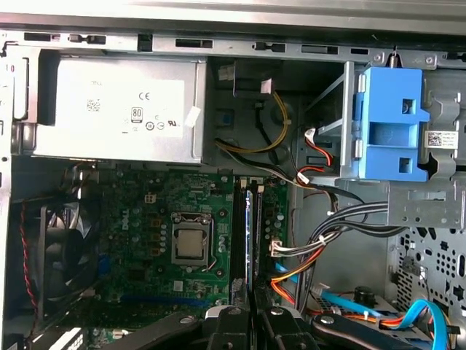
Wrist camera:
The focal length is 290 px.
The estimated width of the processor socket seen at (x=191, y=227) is 47 mm.
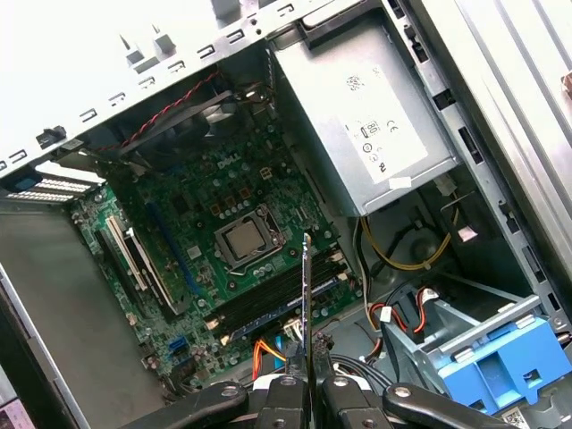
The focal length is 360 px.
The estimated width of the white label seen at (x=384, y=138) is 42 mm.
